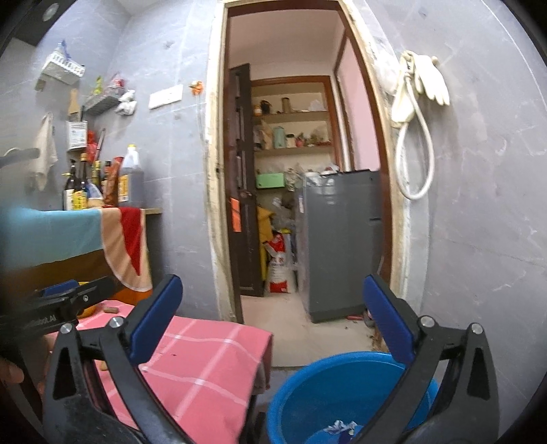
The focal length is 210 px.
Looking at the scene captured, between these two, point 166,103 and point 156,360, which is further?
point 166,103

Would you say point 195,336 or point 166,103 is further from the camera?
point 166,103

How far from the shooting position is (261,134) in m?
1.937

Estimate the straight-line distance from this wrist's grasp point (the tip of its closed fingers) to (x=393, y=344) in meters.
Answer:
0.084

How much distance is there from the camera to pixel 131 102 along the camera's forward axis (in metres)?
0.725

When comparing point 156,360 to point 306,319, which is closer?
point 156,360

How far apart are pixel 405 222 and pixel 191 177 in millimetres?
828

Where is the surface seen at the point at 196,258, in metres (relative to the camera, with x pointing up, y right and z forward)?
(-0.157, -0.278, 0.758)

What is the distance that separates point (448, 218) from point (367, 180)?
1.877 feet

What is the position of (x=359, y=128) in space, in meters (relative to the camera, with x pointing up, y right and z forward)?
(0.693, 0.701, 1.433)

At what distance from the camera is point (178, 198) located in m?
0.751

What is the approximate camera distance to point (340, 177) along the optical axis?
1.053 meters

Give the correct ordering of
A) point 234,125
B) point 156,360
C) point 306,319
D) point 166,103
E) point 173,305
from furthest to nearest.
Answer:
point 234,125 > point 306,319 > point 166,103 > point 156,360 > point 173,305

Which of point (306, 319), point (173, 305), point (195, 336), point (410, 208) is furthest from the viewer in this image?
point (306, 319)

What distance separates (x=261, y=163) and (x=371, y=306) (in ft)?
6.603

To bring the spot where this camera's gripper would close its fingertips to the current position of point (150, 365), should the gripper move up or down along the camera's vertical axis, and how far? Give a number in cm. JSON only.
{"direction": "down", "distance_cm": 18.7}

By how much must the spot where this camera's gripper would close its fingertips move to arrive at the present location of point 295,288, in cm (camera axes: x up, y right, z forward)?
(-54.5, 20.5, 149.8)

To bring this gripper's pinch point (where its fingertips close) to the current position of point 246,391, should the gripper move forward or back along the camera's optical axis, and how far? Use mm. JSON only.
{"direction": "forward", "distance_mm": 71}

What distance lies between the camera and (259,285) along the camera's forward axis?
158.4cm

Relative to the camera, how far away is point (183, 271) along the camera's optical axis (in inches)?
30.11

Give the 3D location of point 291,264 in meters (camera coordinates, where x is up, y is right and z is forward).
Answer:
(-0.376, 0.170, 1.644)

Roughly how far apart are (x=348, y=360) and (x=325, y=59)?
2513 mm

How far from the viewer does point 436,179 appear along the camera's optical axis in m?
0.573

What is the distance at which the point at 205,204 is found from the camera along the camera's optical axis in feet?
2.439

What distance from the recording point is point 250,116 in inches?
60.90

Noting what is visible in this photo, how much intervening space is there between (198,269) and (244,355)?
0.548 metres

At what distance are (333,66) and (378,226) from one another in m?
1.694
